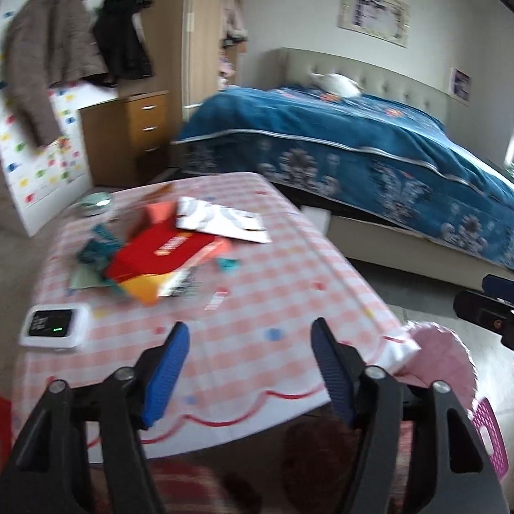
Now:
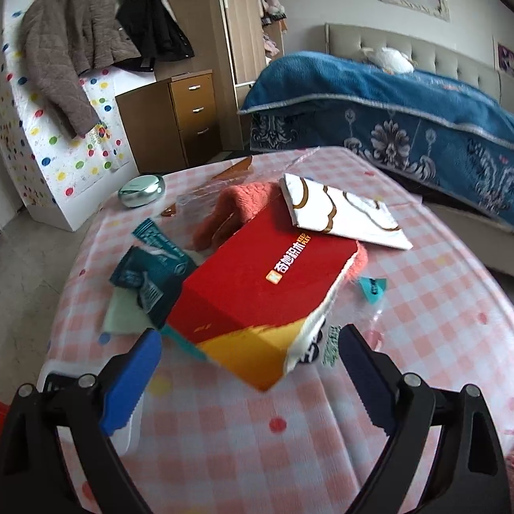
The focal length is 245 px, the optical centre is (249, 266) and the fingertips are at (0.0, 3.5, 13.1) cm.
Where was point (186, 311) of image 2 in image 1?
[115, 267]
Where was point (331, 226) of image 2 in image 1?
[203, 227]
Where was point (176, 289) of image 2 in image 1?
[113, 260]
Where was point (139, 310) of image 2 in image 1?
[94, 274]
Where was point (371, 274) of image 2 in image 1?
[231, 257]
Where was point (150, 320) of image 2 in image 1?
[101, 277]
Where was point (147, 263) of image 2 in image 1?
[100, 247]
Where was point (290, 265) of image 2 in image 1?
[170, 247]
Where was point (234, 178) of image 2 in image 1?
[158, 197]
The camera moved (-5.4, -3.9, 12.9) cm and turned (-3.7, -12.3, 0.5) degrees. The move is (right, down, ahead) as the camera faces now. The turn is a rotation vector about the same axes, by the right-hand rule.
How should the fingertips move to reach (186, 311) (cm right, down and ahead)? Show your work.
Match in image 1: (115, 267)
Lens distortion: significant, but it mostly cancels in the depth
With the camera's turn undone = (115, 267) rotated by (3.7, 12.3, -0.5) degrees = (177, 253)
Shift in y = 253 - 311 = -58 px
Pixels from centre = 253 - 266 = -13 px
Depth = (focal length * move down - pixels from centre * move ahead) / shift = (245 * (-3.9) - (-13) * 12.9) / (-58) = (-955.5 - (-167.7)) / (-58) = -787.8 / (-58) = 13.6 cm
Right of the camera = (x - centre x) * depth / focal length = (186 - 249) * 13.6 / 245 = -3.5 cm
Down from the camera = (y - centre y) * depth / focal length = (311 - 266) * 13.6 / 245 = 2.5 cm
From the fingertips = (right, down, depth) - fingertips = (-3.5, 2.5, 13.6) - (0.0, 3.5, 13.1) = (-3.5, -1.0, 0.5) cm
Between the fingers? maybe
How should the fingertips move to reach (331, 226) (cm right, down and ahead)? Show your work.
Match in image 1: (203, 227)
Lens distortion: too large to triangulate
Depth by eye: about 17.0 cm
Right of the camera: about 6.0 cm
Down from the camera: about -2.9 cm
From the fingertips = (right, down, depth) - fingertips = (6.0, -2.9, 17.0) - (0.0, 3.5, 13.1) = (6.0, -6.4, 3.9) cm
Between the fingers? no
